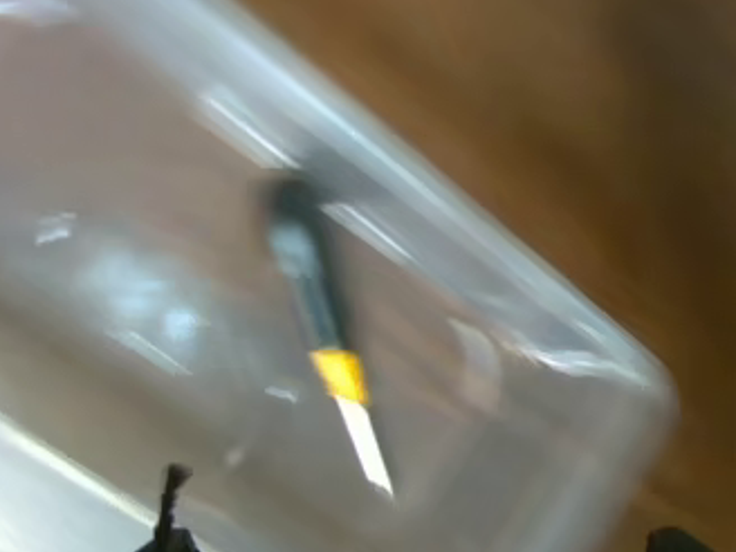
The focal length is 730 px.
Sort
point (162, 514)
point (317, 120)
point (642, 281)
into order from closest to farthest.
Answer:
point (162, 514) < point (317, 120) < point (642, 281)

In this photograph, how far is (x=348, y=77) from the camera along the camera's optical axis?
13.37 inches

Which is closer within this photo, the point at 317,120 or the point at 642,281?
the point at 317,120

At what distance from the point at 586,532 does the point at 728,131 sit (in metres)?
0.219

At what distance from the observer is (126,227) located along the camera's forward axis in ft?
1.066

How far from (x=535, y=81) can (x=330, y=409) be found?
18.5 centimetres

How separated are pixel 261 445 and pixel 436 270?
11.4 centimetres

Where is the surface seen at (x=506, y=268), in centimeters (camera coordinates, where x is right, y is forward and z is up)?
(6.7, 35.0, 0.4)

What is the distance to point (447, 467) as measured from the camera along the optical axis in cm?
34.4

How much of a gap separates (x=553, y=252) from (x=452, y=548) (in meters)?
0.153

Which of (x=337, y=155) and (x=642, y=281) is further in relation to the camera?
(x=642, y=281)

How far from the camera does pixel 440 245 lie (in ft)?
1.132

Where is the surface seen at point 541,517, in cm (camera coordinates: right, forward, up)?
(8.7, 35.1, -12.0)

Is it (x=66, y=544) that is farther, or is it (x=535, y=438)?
(x=535, y=438)

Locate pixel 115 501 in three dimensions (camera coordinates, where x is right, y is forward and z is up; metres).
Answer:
(-0.110, 0.322, -0.099)

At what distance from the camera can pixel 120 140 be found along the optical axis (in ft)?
1.066

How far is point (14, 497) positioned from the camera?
317 mm

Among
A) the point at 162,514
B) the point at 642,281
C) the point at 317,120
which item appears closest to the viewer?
the point at 162,514

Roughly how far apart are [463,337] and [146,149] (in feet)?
0.543

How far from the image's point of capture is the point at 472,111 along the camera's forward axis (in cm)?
34.8

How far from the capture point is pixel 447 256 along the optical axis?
1.133ft

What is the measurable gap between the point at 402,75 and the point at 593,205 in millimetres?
112

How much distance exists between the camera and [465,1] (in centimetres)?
34.8
